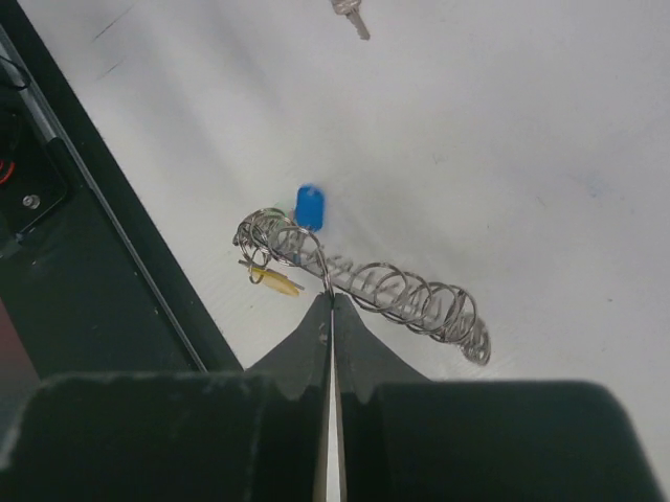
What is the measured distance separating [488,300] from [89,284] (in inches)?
13.50

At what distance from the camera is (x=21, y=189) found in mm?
383

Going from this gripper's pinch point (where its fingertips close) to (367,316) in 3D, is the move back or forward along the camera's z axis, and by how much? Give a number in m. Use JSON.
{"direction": "forward", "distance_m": 0.172}

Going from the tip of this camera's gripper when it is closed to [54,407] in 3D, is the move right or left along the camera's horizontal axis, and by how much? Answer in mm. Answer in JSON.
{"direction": "left", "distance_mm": 21}

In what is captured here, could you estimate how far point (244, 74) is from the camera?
0.365 meters

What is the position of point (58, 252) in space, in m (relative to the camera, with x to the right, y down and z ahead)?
(-0.258, -0.004, 0.375)

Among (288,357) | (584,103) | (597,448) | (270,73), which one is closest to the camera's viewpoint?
(597,448)

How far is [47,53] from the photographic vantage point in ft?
1.343

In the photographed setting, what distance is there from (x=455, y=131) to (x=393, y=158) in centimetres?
5.4

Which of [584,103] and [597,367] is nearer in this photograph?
[597,367]

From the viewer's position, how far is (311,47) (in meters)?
0.356

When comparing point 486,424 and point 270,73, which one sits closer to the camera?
point 486,424

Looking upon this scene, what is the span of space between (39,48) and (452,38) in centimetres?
40.7

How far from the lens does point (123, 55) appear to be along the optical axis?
392 mm

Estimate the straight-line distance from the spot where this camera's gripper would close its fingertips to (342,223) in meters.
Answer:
0.190

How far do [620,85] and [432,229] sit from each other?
0.178 meters

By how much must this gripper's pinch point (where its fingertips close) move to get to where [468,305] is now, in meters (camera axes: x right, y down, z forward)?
(0.101, 0.020, 0.159)

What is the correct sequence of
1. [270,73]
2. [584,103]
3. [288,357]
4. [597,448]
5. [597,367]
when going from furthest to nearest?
[270,73] > [584,103] > [597,367] > [288,357] > [597,448]

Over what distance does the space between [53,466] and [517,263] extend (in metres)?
0.318

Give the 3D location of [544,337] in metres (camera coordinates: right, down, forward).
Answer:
(0.153, 0.059, 0.297)

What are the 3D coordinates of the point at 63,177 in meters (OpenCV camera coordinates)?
(-0.256, -0.075, 0.380)

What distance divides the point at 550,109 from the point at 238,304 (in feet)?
0.965

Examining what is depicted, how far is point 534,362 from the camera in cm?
29.6

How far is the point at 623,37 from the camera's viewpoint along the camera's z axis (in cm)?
31.0

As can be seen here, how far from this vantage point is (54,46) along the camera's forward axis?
0.409 meters

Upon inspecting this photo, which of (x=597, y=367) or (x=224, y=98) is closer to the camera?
(x=597, y=367)

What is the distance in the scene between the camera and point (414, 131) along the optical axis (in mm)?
331
